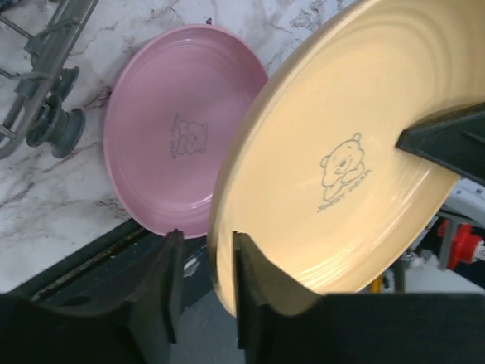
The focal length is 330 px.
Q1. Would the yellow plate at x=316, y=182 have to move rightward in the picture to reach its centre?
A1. no

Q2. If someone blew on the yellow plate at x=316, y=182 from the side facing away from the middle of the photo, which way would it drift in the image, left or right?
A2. left

